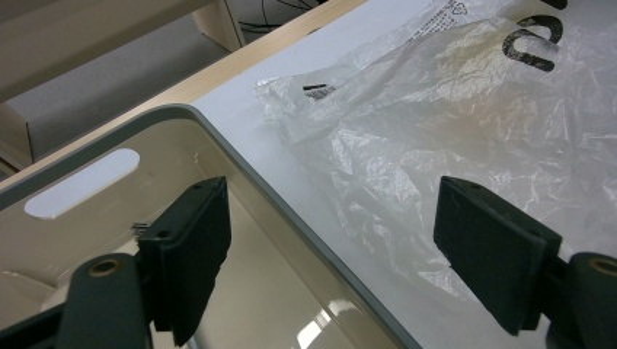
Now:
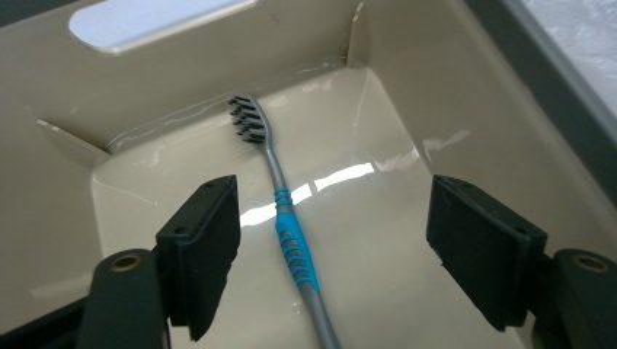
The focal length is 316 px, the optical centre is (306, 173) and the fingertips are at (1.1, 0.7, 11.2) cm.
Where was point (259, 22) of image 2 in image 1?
[142, 179]
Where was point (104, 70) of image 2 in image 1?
[47, 230]
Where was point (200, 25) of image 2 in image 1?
[104, 189]
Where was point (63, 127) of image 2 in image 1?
[21, 273]
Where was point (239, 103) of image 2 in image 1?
[136, 227]
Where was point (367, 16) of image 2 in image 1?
[204, 158]
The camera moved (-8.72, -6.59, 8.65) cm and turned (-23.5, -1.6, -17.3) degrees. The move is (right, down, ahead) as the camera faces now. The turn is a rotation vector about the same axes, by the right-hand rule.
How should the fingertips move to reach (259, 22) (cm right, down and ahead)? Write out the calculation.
Match in image 1: (142, 179)
Lens distortion: small
Corrected for the turn = (142, 179) rotated by (23.5, 1.6, 17.3) degrees = (162, -10)
Disparity in x = 162 - 259 = -97 px
Pixels from centre = 162 - 306 = -144 px
Depth = (focal length · move right - pixels from centre · move ahead) / disparity = (316 · (-8.72) - (-144) · 8.65) / (-97) = (-2755.52 - (-1245.6)) / (-97) = -1509.92 / (-97) = 15.6 cm
Right of the camera = (x - centre x) · depth / focal length = (259 - 306) · 15.6 / 316 = -2.3 cm
Down from the camera = (y - centre y) · depth / focal length = (22 - 173) · 15.6 / 316 = -7.5 cm
From the fingertips = (right, down, depth) - fingertips = (-2.3, -7.5, 15.6) - (1.1, 0.7, 11.2) = (-3.4, -8.2, 4.4) cm
Between the fingers? no
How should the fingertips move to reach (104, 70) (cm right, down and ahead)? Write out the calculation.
Match in image 1: (47, 230)
Lens distortion: small
Corrected for the turn = (47, 230) rotated by (23.5, 1.6, 17.3) degrees = (61, 18)
Disparity in y = 18 - 70 = -52 px
Pixels from centre = 18 - 173 = -155 px
Depth = (focal length · move down - pixels from centre · move ahead) / disparity = (316 · (-6.59) - (-155) · 8.65) / (-52) = (-2082.44 - (-1340.75)) / (-52) = -741.69 / (-52) = 14.3 cm
Right of the camera = (x - centre x) · depth / focal length = (104 - 306) · 14.3 / 316 = -9.1 cm
Down from the camera = (y - centre y) · depth / focal length = (70 - 173) · 14.3 / 316 = -4.7 cm
From the fingertips = (right, down, depth) - fingertips = (-9.1, -4.7, 14.3) - (1.1, 0.7, 11.2) = (-10.2, -5.4, 3.1) cm
Between the fingers? no
